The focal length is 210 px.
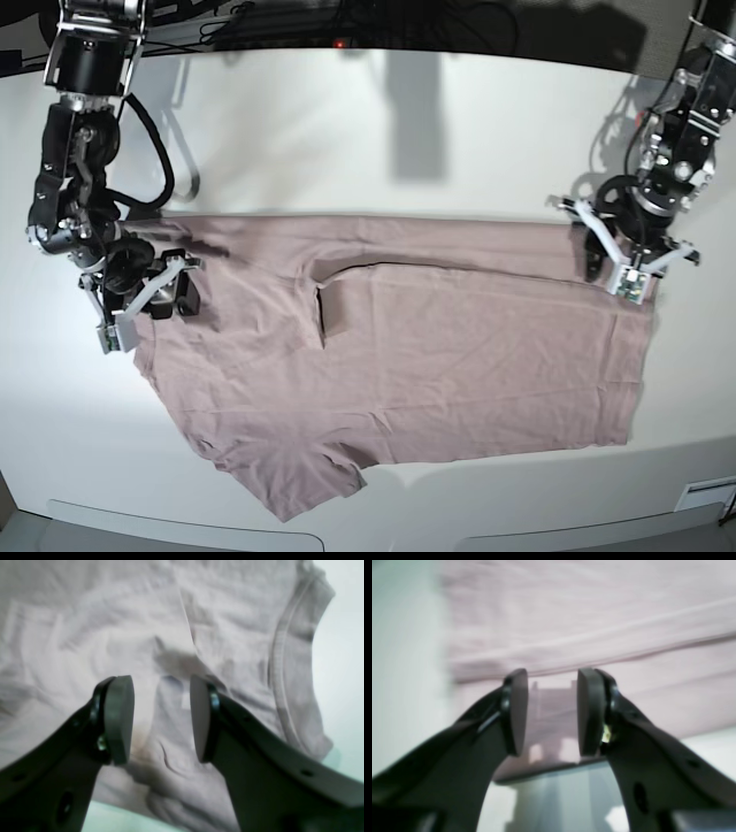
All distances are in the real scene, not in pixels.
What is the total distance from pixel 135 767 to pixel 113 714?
12.1 cm

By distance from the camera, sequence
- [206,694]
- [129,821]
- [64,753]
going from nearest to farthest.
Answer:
[64,753] < [206,694] < [129,821]

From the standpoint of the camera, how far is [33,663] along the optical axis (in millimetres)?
200

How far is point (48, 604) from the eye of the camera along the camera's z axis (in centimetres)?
21.5

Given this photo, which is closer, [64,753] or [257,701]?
[64,753]

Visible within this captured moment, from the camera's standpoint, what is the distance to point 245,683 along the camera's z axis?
19.6 cm

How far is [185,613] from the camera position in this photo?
0.216 m

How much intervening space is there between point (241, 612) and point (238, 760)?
0.574ft

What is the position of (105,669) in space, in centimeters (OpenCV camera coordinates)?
(-7.8, -2.7, 20.4)

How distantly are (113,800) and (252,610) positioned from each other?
0.734ft

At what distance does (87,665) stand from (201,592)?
0.459 feet

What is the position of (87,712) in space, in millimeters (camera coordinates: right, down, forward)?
(-39, 7, 82)

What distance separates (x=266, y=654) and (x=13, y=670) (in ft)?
0.824

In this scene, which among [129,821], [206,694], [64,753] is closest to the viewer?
[64,753]

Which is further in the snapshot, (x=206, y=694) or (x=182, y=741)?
(x=182, y=741)

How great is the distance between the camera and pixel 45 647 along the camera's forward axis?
20.5 centimetres

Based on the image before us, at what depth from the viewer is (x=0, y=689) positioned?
7.46 inches

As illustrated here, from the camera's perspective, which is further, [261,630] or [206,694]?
[261,630]

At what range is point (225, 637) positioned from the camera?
20.8cm

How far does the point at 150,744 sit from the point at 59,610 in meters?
0.175

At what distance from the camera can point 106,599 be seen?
214mm

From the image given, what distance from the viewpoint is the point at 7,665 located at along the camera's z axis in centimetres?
19.6

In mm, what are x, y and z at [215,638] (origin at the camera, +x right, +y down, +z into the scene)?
(32, -57, 209)
